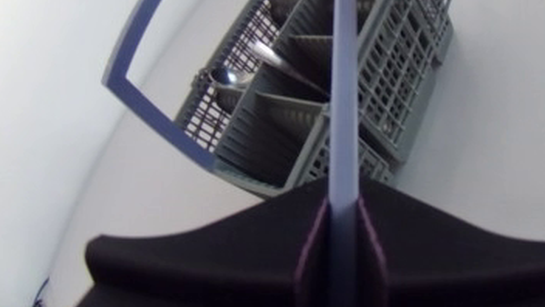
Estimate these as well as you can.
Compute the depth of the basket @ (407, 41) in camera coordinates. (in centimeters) 23.0
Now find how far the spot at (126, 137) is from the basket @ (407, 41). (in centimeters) 56.1
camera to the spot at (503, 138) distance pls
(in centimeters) 22.1
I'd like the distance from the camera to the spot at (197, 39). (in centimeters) 62.4
